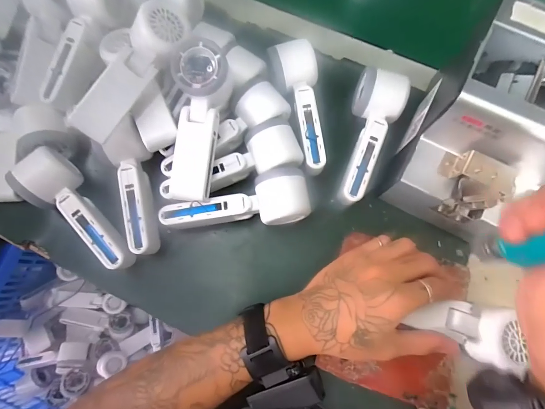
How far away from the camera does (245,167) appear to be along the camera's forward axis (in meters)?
0.352

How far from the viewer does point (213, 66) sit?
317 mm

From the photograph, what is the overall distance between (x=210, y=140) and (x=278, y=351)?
216mm

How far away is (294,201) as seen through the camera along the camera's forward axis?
34.3 cm

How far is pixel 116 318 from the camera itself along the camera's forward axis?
0.734 metres

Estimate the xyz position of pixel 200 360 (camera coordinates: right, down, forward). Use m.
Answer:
(-0.064, 0.140, 0.277)

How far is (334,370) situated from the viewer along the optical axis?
30.1cm

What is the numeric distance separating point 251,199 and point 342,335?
6.48 inches

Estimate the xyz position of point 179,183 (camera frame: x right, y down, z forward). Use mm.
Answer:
(-99, -22, 327)

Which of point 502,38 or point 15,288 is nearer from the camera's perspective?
point 502,38

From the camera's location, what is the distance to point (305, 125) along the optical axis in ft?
1.179

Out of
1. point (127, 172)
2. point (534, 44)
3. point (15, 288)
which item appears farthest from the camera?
point (15, 288)

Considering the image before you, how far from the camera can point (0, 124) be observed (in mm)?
370

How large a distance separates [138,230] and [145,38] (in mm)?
203

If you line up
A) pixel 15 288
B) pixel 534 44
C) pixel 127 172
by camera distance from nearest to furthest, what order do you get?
pixel 534 44, pixel 127 172, pixel 15 288

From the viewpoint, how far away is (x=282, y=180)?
0.340 meters

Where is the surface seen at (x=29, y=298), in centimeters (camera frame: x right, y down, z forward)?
(-57.8, 22.3, 73.3)

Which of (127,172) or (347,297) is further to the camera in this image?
(127,172)

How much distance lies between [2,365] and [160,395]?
28.27 inches

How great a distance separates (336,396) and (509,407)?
184 mm

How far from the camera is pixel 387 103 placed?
0.358 meters

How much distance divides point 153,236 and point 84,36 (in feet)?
0.791

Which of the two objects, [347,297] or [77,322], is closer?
[347,297]
